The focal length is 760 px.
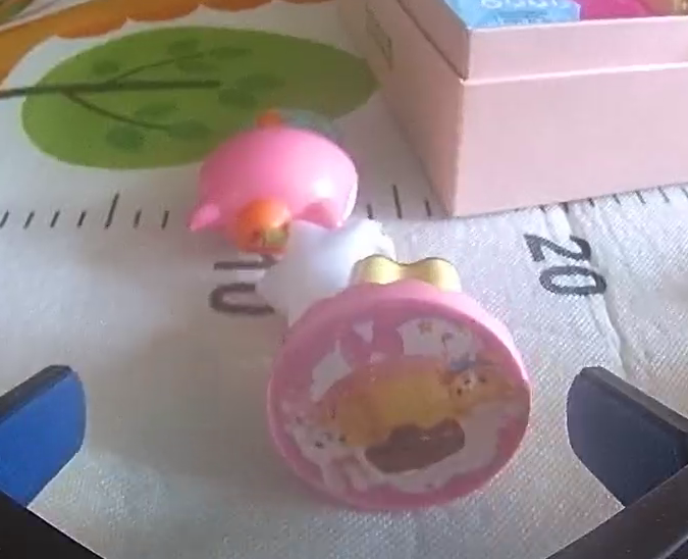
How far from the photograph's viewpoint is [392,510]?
171 mm

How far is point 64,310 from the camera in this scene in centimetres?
22.2

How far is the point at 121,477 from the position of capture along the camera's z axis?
177 mm

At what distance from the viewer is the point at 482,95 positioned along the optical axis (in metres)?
0.225

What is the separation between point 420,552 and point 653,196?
165mm

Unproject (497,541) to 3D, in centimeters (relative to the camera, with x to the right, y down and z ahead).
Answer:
(3.5, 6.0, 16.5)

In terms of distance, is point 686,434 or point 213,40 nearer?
point 686,434

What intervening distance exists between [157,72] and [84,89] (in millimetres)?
36

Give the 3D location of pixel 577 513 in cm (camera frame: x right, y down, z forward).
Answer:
(5.5, 5.6, 16.9)

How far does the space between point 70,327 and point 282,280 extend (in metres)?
0.066

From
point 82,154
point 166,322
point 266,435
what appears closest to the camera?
point 266,435

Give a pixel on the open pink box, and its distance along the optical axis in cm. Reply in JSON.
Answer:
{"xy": [678, 107], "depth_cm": 24.3}

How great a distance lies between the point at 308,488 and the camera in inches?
6.98

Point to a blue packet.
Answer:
[499,5]

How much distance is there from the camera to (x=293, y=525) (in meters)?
0.169

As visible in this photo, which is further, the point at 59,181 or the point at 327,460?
the point at 59,181

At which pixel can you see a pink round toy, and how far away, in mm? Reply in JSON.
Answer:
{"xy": [275, 189], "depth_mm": 221}

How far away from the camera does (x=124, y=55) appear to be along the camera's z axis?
0.361 metres

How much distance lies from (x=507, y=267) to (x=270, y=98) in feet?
0.470

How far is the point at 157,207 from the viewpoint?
0.264 m

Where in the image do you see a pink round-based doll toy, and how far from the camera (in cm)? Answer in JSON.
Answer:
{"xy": [398, 408], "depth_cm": 15.7}
